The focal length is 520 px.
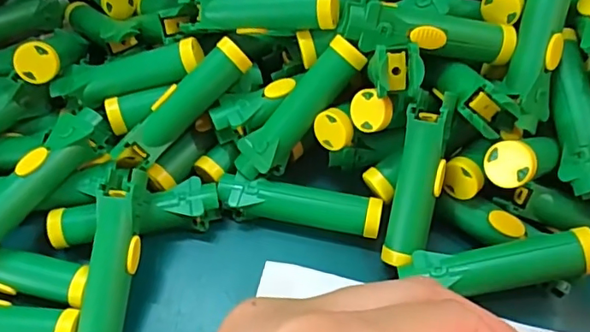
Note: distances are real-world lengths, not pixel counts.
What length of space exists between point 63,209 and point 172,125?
0.07 m

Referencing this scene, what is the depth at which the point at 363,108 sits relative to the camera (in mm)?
235

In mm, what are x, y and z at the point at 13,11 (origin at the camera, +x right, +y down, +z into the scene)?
(-173, -95, 317)

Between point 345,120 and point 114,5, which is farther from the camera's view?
point 114,5

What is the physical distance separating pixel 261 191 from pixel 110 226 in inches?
2.80

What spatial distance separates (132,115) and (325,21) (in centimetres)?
10.8

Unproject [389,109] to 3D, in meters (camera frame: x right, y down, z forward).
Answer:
(0.042, -0.025, 0.230)

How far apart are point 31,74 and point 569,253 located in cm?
25.6

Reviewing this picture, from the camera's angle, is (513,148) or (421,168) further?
(421,168)

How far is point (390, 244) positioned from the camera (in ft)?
0.79

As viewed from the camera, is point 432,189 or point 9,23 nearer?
point 432,189

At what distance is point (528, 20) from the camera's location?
243mm

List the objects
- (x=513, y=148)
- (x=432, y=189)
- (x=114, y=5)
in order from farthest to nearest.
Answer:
(x=114, y=5) → (x=432, y=189) → (x=513, y=148)

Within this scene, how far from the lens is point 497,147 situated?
0.21 meters

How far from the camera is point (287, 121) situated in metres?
0.25

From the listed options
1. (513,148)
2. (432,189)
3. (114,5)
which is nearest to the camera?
(513,148)

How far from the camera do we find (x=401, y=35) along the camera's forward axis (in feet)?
0.78

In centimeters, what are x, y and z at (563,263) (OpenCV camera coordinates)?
(11.0, 4.0, 21.3)

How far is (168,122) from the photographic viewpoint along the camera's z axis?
25.2 centimetres

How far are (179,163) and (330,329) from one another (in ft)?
0.60

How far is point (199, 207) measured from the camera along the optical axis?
0.25 meters

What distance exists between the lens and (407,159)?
0.23m

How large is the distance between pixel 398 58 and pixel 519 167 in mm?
67
